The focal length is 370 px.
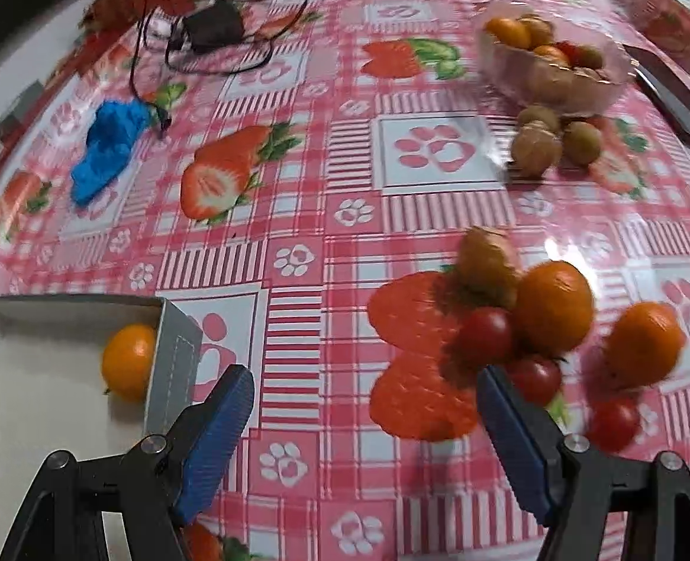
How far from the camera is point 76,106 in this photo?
0.968 ft

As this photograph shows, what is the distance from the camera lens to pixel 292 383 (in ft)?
0.482

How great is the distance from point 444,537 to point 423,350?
0.254 ft

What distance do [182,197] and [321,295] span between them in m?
0.120

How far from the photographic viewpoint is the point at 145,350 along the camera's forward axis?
0.435 feet

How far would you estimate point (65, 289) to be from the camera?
0.197 metres

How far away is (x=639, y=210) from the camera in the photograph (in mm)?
159

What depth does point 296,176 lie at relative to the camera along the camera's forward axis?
203 mm

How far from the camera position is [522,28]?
0.186 meters

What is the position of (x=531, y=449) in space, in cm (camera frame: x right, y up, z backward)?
(4.3, -3.9, -6.9)

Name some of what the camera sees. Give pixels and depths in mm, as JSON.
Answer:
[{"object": "tabletop", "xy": [314, 202], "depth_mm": 191}]

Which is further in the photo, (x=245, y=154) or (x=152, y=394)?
(x=245, y=154)

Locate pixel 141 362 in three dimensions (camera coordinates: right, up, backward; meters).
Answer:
(-0.084, -0.034, -0.130)

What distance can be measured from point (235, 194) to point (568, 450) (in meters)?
0.203

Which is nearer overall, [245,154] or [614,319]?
[614,319]

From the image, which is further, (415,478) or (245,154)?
(245,154)

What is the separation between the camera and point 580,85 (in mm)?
167

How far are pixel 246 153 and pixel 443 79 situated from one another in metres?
0.153
